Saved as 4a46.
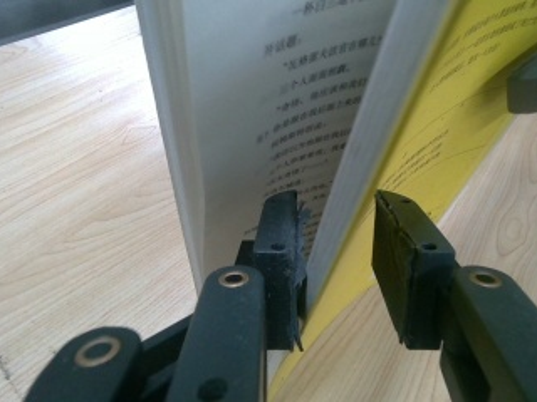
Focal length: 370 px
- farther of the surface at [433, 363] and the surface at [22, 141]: the surface at [22, 141]
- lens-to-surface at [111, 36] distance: 40 centimeters
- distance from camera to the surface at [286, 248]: 8 centimeters
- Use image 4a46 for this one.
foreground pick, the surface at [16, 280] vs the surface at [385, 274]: the surface at [385, 274]
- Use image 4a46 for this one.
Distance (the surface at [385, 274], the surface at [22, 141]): 31 centimeters
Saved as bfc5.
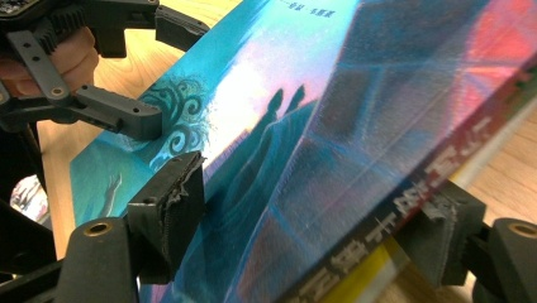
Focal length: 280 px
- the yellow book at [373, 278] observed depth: 11 centimeters
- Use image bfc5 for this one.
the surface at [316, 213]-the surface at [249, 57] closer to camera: the surface at [316, 213]
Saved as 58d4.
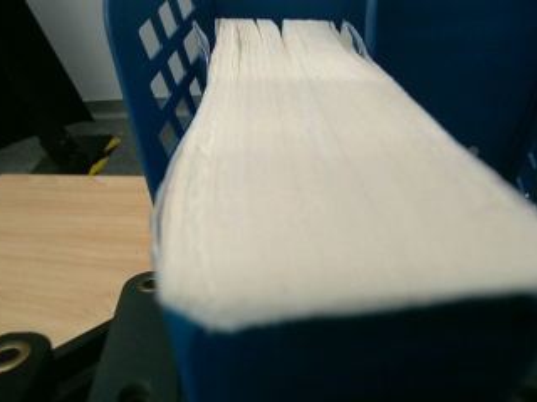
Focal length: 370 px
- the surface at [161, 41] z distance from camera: 15 centimeters
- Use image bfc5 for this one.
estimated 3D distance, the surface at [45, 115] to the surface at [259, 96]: 11 centimeters
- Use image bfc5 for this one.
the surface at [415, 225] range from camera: 7 centimeters
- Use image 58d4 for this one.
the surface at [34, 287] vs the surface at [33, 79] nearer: the surface at [34, 287]
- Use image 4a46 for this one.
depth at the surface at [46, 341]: 21 centimeters
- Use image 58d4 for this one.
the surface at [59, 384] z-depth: 7 centimeters
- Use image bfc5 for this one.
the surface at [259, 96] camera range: 13 centimeters
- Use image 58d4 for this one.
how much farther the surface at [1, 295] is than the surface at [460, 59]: 19 centimeters
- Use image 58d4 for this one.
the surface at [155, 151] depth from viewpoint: 15 centimeters
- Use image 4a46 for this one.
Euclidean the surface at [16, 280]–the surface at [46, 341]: 5 centimeters
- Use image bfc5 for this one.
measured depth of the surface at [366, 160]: 9 centimeters
